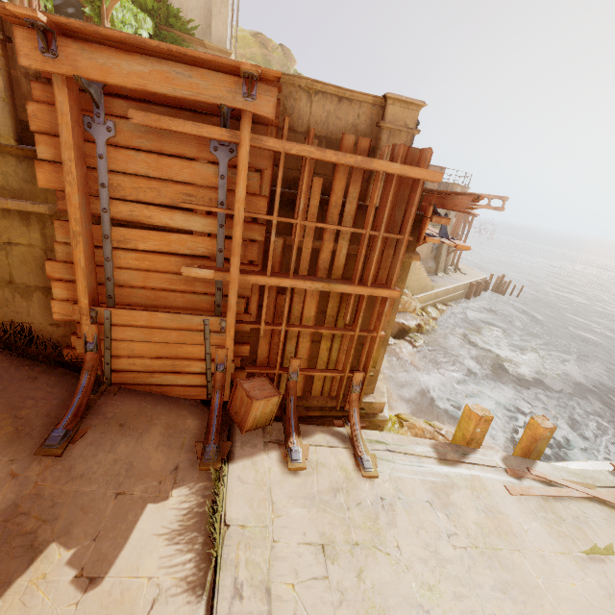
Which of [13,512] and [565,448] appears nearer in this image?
[13,512]

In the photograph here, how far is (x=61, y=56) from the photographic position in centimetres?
320

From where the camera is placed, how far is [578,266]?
73125mm

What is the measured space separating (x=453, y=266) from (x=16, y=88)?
105 feet

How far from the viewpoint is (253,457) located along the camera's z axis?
456cm

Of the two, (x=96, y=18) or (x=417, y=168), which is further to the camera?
(x=96, y=18)

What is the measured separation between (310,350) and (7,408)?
438cm

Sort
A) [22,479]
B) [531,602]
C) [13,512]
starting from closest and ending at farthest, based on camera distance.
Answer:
[13,512]
[22,479]
[531,602]

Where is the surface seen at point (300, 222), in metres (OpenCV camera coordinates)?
(-0.11, -1.24, 4.50)

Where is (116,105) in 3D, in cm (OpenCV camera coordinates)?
(-234, -248, 378)

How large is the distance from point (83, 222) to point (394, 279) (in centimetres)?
454

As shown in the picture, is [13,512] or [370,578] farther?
[370,578]

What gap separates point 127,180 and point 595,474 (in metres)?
11.7

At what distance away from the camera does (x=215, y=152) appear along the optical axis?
4113 millimetres

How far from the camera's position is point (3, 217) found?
163 inches

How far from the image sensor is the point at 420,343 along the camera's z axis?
15.6m

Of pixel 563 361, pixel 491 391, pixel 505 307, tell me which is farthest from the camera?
pixel 505 307

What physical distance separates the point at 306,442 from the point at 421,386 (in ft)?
29.0

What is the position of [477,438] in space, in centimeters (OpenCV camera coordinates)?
(363, 281, 659)

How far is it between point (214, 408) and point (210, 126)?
13.1ft

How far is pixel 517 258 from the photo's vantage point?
220 feet

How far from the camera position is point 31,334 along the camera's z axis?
4.72 metres

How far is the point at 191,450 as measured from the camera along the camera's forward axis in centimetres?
441
